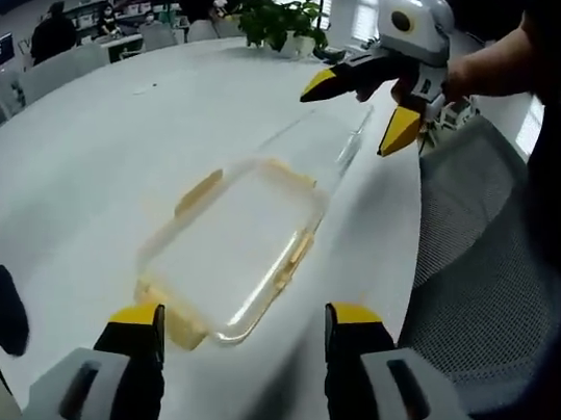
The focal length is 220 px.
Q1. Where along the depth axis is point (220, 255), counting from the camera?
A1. 6.9 inches

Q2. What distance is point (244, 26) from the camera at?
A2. 25.1 inches

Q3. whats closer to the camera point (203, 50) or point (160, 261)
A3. point (160, 261)

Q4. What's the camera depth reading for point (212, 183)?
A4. 7.8 inches

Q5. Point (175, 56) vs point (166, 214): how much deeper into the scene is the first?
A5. 17.8 inches

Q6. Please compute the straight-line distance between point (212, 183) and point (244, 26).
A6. 32.7 inches

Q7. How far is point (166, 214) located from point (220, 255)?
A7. 2.7 inches

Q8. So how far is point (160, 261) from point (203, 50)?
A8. 37.5 inches

